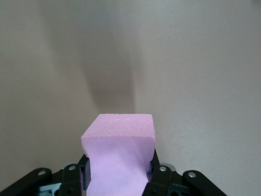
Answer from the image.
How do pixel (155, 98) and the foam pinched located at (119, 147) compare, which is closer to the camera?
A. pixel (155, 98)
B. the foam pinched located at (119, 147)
B.
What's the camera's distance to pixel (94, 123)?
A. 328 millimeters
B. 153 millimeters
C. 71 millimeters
B.
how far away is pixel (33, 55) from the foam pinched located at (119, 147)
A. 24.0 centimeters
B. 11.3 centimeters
A.
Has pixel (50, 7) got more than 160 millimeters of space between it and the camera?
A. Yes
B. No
A.
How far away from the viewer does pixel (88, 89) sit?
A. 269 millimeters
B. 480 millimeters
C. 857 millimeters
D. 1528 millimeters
A.
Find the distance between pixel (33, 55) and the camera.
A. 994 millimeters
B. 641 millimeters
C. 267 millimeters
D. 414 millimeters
C.
